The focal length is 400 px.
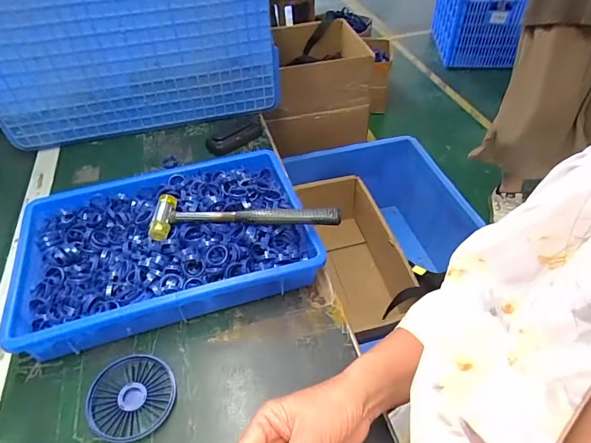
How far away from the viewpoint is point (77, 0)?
0.59 meters

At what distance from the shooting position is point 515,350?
9.97 inches

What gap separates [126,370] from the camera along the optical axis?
441 millimetres

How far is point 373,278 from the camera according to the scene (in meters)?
0.98

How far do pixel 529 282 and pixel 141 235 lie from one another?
440 millimetres

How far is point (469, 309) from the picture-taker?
28.8 centimetres

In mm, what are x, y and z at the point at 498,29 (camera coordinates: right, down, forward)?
(1227, -1158, 2415)

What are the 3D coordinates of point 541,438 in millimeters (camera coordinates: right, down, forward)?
(129, 114, 207)

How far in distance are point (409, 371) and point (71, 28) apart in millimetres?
676

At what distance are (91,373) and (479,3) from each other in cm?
277.4

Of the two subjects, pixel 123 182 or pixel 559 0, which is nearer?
pixel 123 182

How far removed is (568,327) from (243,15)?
2.170 ft

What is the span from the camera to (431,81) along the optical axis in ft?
7.93

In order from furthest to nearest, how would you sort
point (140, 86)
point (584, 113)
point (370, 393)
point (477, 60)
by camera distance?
point (477, 60) > point (584, 113) > point (140, 86) > point (370, 393)

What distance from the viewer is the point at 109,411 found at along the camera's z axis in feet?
1.33

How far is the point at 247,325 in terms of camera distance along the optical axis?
488 mm

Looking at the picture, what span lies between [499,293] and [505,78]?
2.63 metres

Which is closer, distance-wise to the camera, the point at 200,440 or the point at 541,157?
the point at 200,440

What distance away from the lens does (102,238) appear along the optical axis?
551mm

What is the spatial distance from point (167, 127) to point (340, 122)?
52.5cm

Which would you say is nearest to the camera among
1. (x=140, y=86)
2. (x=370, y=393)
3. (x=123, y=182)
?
(x=370, y=393)

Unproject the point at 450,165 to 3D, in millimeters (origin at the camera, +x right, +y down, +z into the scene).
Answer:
(706, -252, 1805)

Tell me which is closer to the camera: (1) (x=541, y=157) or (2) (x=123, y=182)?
(2) (x=123, y=182)
